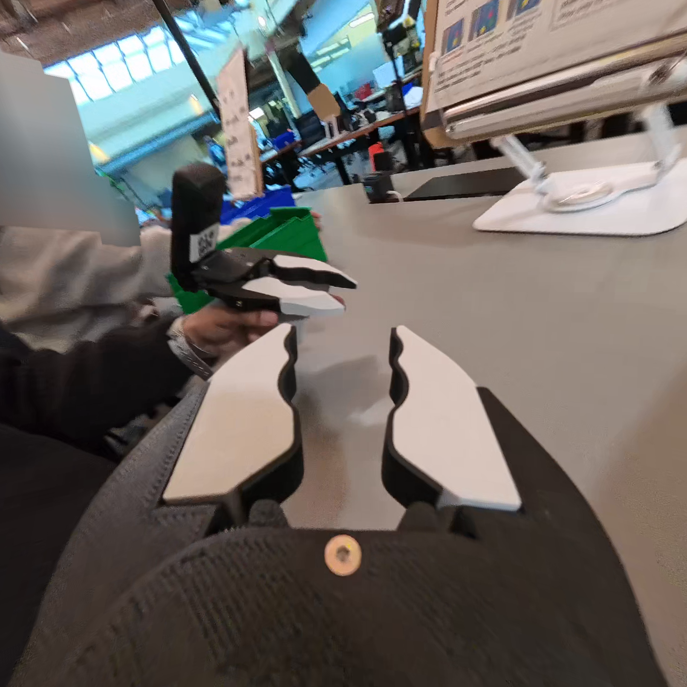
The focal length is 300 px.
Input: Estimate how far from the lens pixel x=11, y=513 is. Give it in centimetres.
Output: I'd say 22.2 centimetres.
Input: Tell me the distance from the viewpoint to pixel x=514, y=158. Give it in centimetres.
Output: About 40.7 centimetres from the camera.
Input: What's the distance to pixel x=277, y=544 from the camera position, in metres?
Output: It's 0.052 metres away.
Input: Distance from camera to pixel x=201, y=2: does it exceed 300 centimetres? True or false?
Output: true
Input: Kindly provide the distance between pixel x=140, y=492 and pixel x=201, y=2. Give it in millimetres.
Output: Straight line: 6841 millimetres.
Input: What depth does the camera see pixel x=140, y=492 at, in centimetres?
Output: Around 6.3 centimetres.
